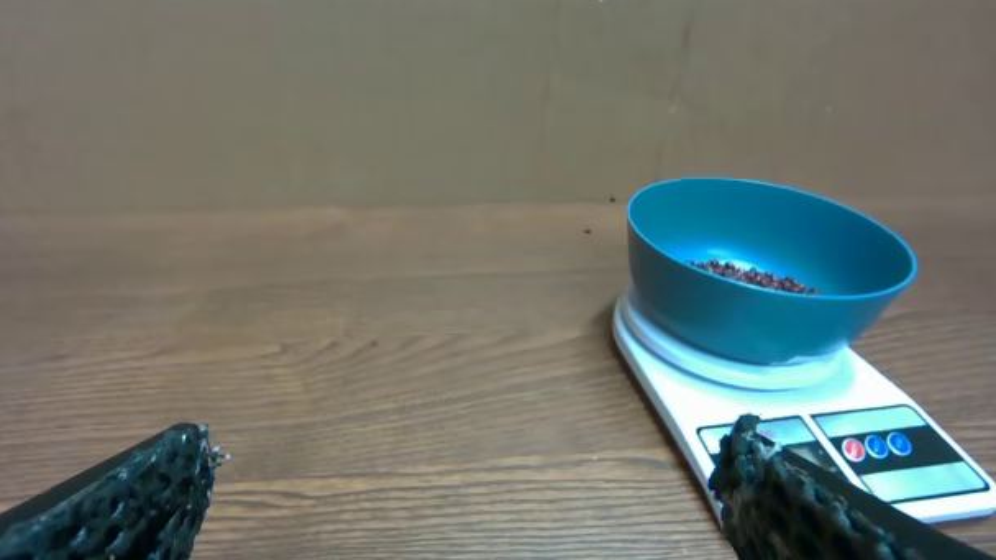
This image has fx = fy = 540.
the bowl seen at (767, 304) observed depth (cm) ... 27.9
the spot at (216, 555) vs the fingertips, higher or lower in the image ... lower
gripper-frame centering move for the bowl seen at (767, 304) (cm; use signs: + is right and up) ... 15.5, -6.9
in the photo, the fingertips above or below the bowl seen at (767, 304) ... below
